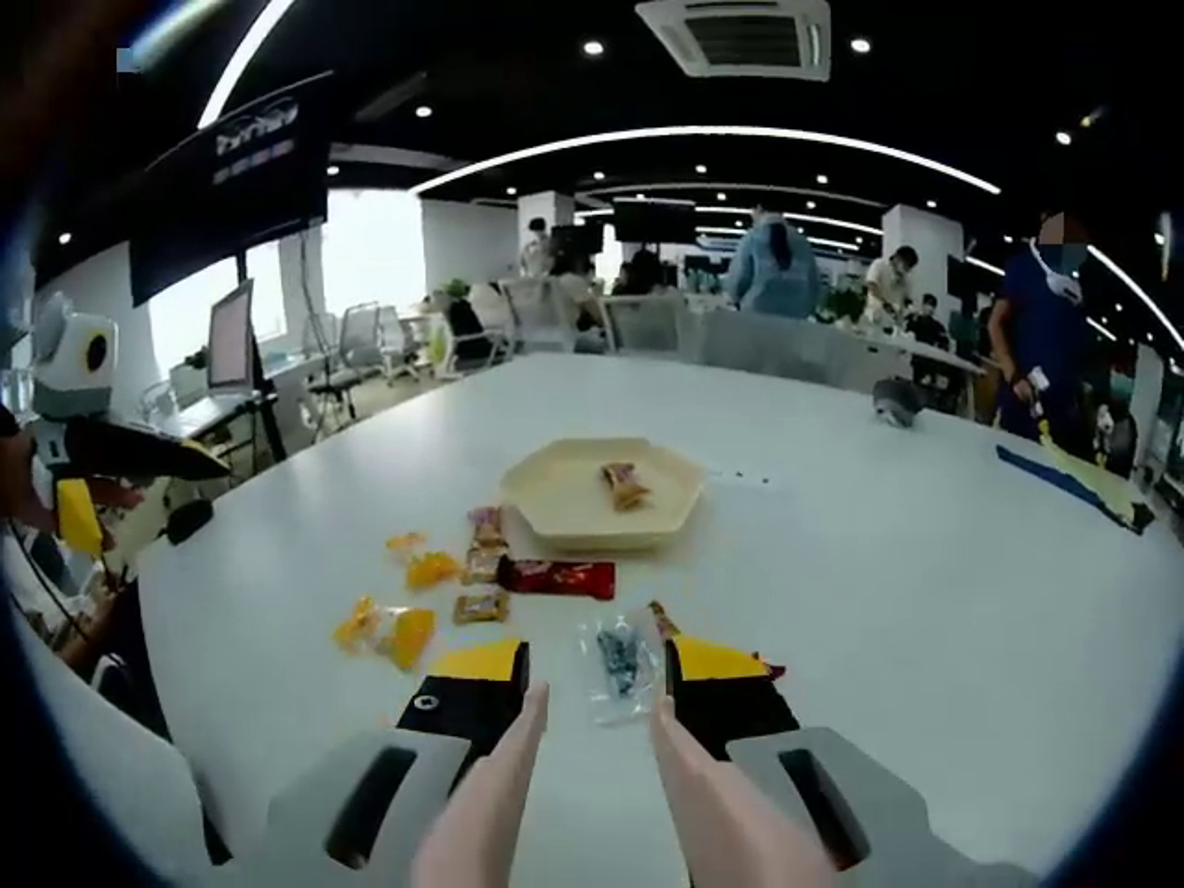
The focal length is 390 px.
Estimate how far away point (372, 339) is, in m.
2.408
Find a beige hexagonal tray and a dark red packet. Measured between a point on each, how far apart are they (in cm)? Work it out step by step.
Beige hexagonal tray: at (557, 489), depth ≈ 43.6 cm
Dark red packet: at (544, 578), depth ≈ 29.9 cm
Gap in the image plane ≈ 6.1 cm
Depth gap = 43.6 − 29.9 = 13.7 cm
Distance = √(gap in the image plane² + depth gap²) = √(6.1² + 13.7²) = 15.0 cm
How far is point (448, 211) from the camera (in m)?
4.855
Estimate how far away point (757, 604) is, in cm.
28.0
